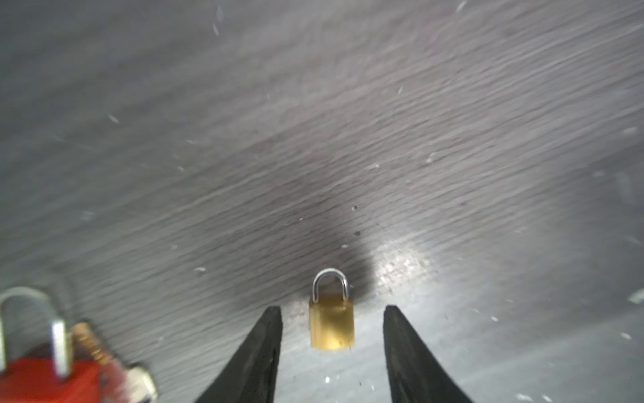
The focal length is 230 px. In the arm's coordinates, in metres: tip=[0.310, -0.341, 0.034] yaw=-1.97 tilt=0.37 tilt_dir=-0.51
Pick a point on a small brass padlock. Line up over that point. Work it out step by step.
Small brass padlock: at (329, 308)
Where the gripper would land: (328, 313)
Error right in the image: about 0.001 m
Error up in the image: about 0.003 m
Image right, in the arm's axes = (cos(yaw), sin(yaw)) = (cos(-1.97), sin(-1.97)) = (-0.389, -0.921)
Image up, in the arm's axes = (-sin(yaw), cos(yaw)) = (0.921, -0.389)
Move = error right * image right + error up * image up = 0.001 * (-0.389, -0.921) + 0.003 * (0.921, -0.389) = (0.002, -0.002) m
Target = tip + move = (0.310, -0.341) + (0.002, -0.002) = (0.312, -0.343) m
Length of the move = sqrt(0.002^2 + (-0.002)^2) = 0.003 m
Already lined up (within 0.02 m)? 0.003 < 0.02, so yes
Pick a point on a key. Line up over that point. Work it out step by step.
Key: at (128, 387)
Where the gripper would land: (328, 313)
Error right in the image: about -0.099 m
Error up in the image: about -0.041 m
Image right, in the arm's axes = (cos(yaw), sin(yaw)) = (cos(-1.97), sin(-1.97)) = (-0.389, -0.921)
Image up, in the arm's axes = (-sin(yaw), cos(yaw)) = (0.921, -0.389)
Move = error right * image right + error up * image up = -0.099 * (-0.389, -0.921) + (-0.041) * (0.921, -0.389) = (0.001, 0.107) m
Target = tip + move = (0.310, -0.341) + (0.001, 0.107) = (0.311, -0.234) m
Length of the move = sqrt(0.001^2 + 0.107^2) = 0.107 m
Already lined up (within 0.02 m)? 0.107 >= 0.02, so no
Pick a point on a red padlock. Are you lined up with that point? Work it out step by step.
Red padlock: at (70, 387)
Where the gripper would land: (328, 313)
Error right in the image: about -0.113 m
Error up in the image: about -0.029 m
Image right, in the arm's axes = (cos(yaw), sin(yaw)) = (cos(-1.97), sin(-1.97)) = (-0.389, -0.921)
Image up, in the arm's axes = (-sin(yaw), cos(yaw)) = (0.921, -0.389)
Move = error right * image right + error up * image up = -0.113 * (-0.389, -0.921) + (-0.029) * (0.921, -0.389) = (0.017, 0.115) m
Target = tip + move = (0.310, -0.341) + (0.017, 0.115) = (0.327, -0.226) m
Length of the move = sqrt(0.017^2 + 0.115^2) = 0.116 m
Lined up (within 0.02 m)? 0.116 >= 0.02, so no
